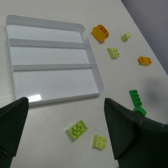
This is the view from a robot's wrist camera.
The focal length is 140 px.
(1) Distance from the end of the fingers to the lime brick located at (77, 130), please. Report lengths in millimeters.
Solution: 234mm
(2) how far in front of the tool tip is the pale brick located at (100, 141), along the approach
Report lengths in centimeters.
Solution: 3.7cm
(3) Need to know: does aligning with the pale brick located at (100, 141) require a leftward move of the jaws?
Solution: no
